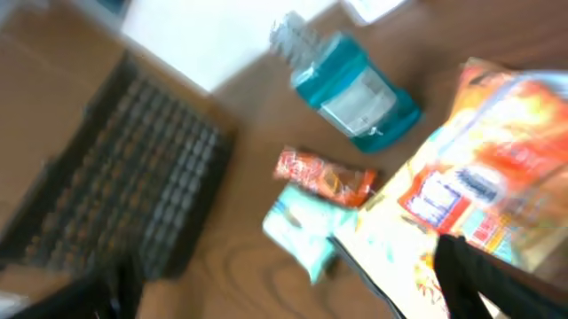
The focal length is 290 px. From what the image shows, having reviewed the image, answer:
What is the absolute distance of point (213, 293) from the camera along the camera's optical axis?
1.427 ft

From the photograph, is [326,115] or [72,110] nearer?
[326,115]

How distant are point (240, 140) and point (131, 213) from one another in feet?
0.85

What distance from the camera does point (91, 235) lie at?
442 millimetres

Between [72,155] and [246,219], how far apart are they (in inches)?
10.98

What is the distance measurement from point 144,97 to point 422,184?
0.48 m

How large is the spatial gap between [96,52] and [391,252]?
1.02 meters

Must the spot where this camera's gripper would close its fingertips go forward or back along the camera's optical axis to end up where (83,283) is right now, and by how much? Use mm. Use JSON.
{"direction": "back", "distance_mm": 26}

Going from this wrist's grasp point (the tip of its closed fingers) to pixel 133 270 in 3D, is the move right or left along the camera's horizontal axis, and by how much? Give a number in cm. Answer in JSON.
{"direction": "left", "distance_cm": 4.6}

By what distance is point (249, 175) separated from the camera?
0.52m

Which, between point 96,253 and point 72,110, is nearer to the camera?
point 96,253

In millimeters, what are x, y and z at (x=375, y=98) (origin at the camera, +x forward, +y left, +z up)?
(278, -91, 57)

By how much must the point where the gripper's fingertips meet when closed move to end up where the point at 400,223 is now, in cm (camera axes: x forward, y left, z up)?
(11.5, -8.7, -1.3)

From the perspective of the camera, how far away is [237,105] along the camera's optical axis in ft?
2.51

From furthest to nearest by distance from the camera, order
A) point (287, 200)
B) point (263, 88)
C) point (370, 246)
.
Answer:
point (263, 88), point (287, 200), point (370, 246)

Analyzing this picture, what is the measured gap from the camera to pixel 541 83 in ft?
0.52

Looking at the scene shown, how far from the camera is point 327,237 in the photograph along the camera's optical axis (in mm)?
286

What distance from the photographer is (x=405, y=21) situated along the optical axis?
39.6 centimetres

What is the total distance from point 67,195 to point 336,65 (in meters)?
0.42

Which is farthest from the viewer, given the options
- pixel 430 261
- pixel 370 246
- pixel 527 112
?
pixel 370 246

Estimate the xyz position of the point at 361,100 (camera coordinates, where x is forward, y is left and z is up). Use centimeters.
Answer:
(27.6, -7.7, 5.5)

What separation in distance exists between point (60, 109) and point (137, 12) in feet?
1.18

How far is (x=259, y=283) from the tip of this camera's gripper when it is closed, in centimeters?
30.2

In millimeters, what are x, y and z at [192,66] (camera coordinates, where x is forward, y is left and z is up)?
(999, 311, 321)

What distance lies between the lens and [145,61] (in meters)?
0.98

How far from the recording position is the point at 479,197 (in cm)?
18.8

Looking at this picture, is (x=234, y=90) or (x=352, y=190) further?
(x=234, y=90)
